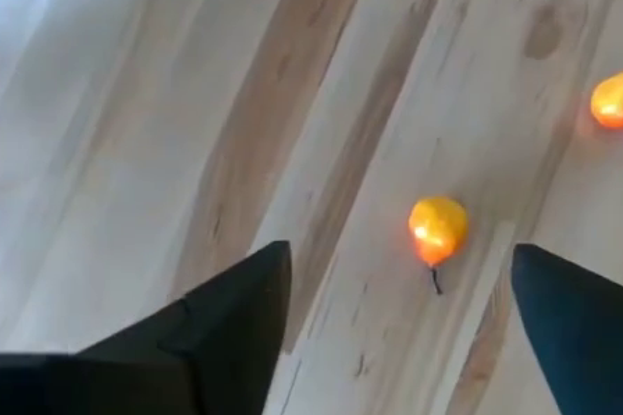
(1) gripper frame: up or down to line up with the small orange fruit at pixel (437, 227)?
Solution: Move down.
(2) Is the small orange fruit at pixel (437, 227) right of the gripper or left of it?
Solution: From what I can see, right.
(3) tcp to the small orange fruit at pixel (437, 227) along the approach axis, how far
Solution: 10.9 centimetres from the fingertips.
